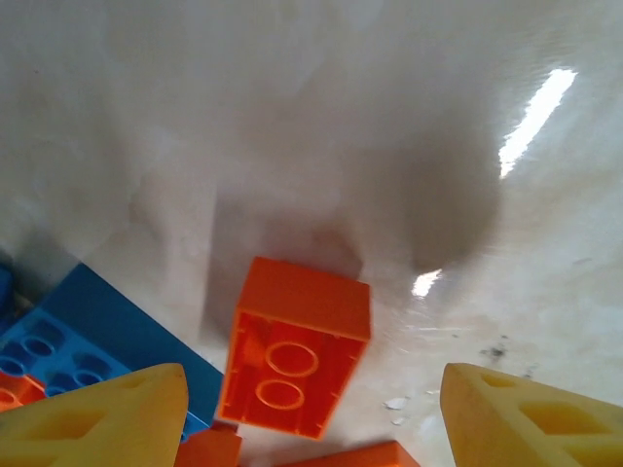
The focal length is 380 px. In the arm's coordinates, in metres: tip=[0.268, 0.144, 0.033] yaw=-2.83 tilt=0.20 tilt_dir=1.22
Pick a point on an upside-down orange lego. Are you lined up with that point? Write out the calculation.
Upside-down orange lego: pixel (297, 361)
Spot straight below the gripper: (316, 367)
Error right in the image ≈ -0.005 m
Error up in the image ≈ 0.000 m
Image right, in the arm's axes = (cos(yaw), sin(yaw)) = (cos(-2.83), sin(-2.83)) = (-0.952, -0.307)
Image up, in the arm's axes = (-sin(yaw), cos(yaw)) = (0.307, -0.952)
Move = error right · image right + error up · image up = -0.005 · (-0.952, -0.307) + 0.000 · (0.307, -0.952) = (0.005, 0.002) m
New position = tip + move = (0.268, 0.144) + (0.005, 0.002) = (0.273, 0.146) m
Distance to move = √(0.005² + 0.002²) = 0.005 m
Lined up (within 0.02 m)? 0.005 < 0.02, so yes
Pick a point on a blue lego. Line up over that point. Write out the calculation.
Blue lego: pixel (89, 341)
Spot straight below the gripper: (316, 367)
Error right in the image ≈ -0.063 m
Error up in the image ≈ -0.001 m
Image right, in the arm's axes = (cos(yaw), sin(yaw)) = (cos(-2.83), sin(-2.83)) = (-0.952, -0.307)
Image up, in the arm's axes = (-sin(yaw), cos(yaw)) = (0.307, -0.952)
Move = error right · image right + error up · image up = -0.063 · (-0.952, -0.307) + (-0.001) · (0.307, -0.952) = (0.060, 0.020) m
New position = tip + move = (0.268, 0.144) + (0.060, 0.020) = (0.328, 0.164) m
Distance to move = √(0.060² + 0.020²) = 0.063 m
Lined up before moving (within 0.02 m)? 0.063 ≥ 0.02, so no
